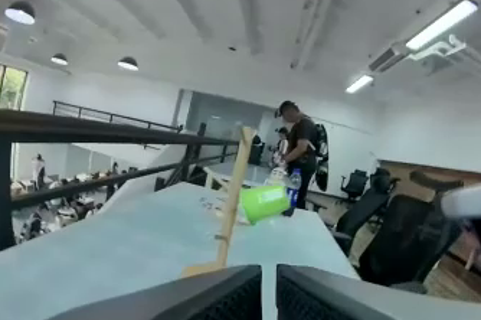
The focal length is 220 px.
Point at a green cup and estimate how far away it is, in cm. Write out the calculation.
Location: (262, 202)
Edges: (243, 208), (285, 192)
Apparent span = √((285 - 243)² + (208 - 192)²) = 45 px
Physical span ≈ 7.9 cm
Depth = focal length · physical span / apparent span = 220 · 7.9 / 45 = 38.6 cm
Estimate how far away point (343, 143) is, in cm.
586.4
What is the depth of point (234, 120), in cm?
595.2
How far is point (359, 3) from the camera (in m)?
2.907
